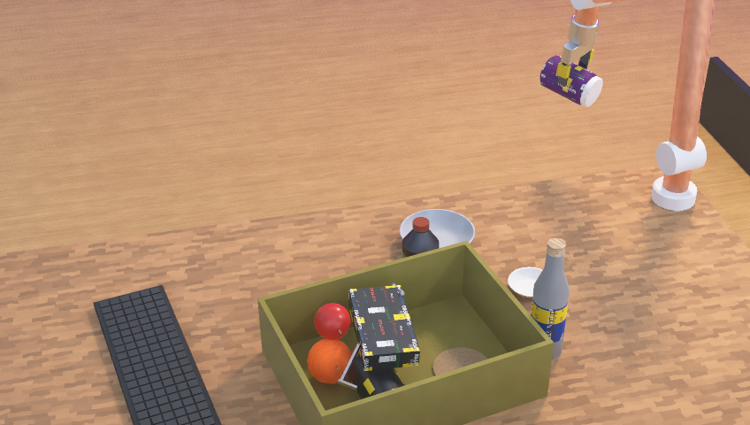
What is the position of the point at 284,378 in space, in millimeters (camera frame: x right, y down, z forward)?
(-150, 274, 1774)

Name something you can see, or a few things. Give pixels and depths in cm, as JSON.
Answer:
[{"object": "jar", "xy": [577, 82], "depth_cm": 249.1}, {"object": "hex key", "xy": [348, 368], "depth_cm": 171.0}]

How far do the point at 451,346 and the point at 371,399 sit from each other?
12.03 inches

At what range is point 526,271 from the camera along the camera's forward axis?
204.4 centimetres

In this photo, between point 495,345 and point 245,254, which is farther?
point 245,254

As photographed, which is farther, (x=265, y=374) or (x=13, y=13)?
(x=13, y=13)

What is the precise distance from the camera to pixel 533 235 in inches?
85.08

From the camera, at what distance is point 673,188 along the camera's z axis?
2.22 metres

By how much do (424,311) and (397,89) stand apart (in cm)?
238.2

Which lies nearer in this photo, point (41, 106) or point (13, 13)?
point (41, 106)

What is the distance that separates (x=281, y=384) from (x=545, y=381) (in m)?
0.44

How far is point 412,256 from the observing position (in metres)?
1.91

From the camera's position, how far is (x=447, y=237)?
84.70 inches

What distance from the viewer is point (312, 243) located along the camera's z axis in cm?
214.6

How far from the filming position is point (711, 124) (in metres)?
3.94

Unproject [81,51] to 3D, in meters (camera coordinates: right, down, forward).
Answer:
(-1.242, -0.680, 4.545)

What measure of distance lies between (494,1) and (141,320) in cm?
336.6

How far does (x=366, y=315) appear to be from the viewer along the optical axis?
5.879 ft
